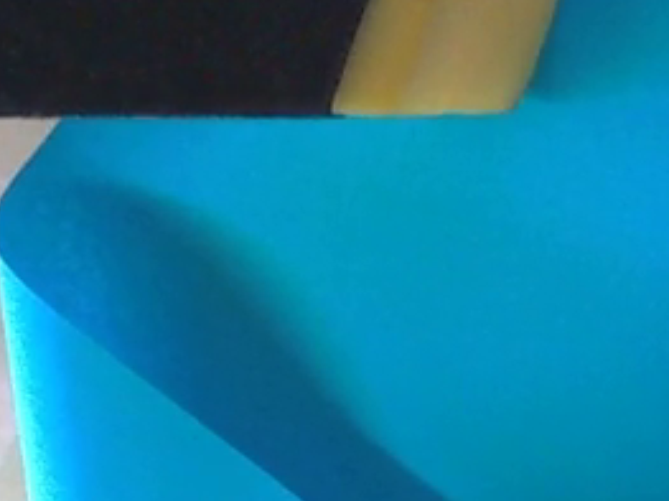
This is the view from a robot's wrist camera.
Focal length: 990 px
camera to the spot at pixel [507, 219] distance pls
Give it in cm. Digits only. -> 10.7
How long would a straight line from the spot at pixel [146, 13] to the spot at pixel [293, 161] be? Give it in cm. Digits only. -> 5.8
What's the distance to the spot at pixel [49, 258] from the camera position? Give it in cm. Digits only. -> 13.4
I want to know how far the spot at pixel [545, 415] is from the camera. Give it in cm. Digits only. -> 10.1
Which object has the greater depth, the spot at pixel [146, 13] or the spot at pixel [293, 161]? -> spot at pixel [293, 161]
Depth to the spot at pixel [141, 331], please. Give it in cm. Digits only. -> 12.6
Please determine how far apart the spot at pixel [507, 219] and the spot at pixel [314, 476] are. Give it in cm. Digits only. -> 3.6
Give me the range from the camera to the spot at pixel [314, 476]. Give it in cm. Digits only. -> 11.2
